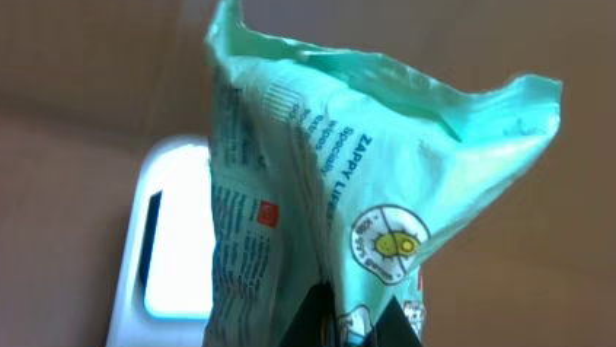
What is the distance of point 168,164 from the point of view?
27.7cm

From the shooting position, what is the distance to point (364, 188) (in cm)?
8.5

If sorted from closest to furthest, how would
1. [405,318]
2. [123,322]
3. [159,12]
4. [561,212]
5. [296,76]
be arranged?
[405,318], [296,76], [123,322], [159,12], [561,212]

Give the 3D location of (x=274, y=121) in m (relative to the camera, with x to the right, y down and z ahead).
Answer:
(-0.007, -0.011, 0.099)

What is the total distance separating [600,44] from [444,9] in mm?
105

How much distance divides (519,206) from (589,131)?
11.0 centimetres

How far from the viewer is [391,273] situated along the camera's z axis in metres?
0.082

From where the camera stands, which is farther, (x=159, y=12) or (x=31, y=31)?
(x=31, y=31)

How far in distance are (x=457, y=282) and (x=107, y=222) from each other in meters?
0.289

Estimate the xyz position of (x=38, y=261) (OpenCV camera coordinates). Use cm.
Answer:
(-16.4, 5.3, 31.2)

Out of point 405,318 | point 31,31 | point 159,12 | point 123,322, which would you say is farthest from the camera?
point 31,31

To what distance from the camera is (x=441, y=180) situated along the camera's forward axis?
0.085 m

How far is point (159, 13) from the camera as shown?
0.284m

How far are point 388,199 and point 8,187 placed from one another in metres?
0.319

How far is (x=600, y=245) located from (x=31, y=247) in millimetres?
508

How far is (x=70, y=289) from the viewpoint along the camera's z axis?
1.019ft

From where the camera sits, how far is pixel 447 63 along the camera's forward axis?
29.7 centimetres

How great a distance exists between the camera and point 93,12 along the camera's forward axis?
11.35 inches

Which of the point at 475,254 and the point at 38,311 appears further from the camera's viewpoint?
the point at 475,254

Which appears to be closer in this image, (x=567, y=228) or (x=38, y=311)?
(x=38, y=311)

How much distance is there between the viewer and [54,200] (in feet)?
1.091

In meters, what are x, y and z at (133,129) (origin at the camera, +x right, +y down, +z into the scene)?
(-0.131, -0.034, 0.372)

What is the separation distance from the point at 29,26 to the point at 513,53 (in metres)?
0.302
